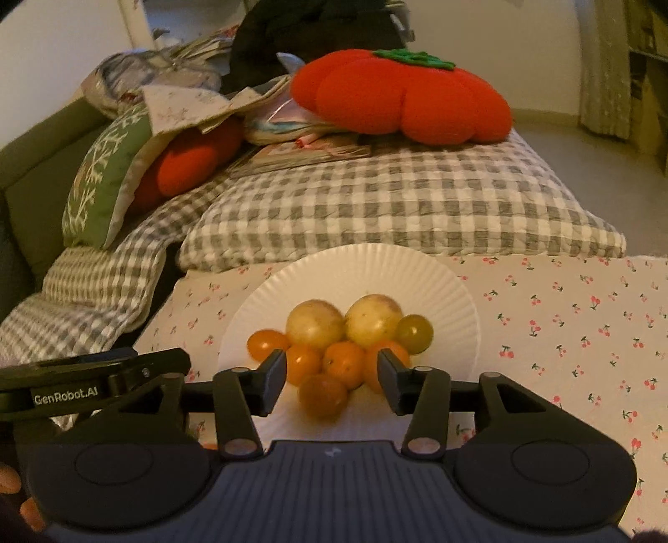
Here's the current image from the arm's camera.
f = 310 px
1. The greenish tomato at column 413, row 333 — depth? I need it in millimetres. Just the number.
216
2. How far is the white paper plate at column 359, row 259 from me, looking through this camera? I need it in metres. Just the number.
0.306
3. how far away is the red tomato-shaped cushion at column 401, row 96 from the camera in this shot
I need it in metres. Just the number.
0.346
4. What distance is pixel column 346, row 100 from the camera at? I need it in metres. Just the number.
0.365
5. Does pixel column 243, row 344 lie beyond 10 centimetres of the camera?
Yes.
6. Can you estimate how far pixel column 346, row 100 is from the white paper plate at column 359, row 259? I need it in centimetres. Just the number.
22.8
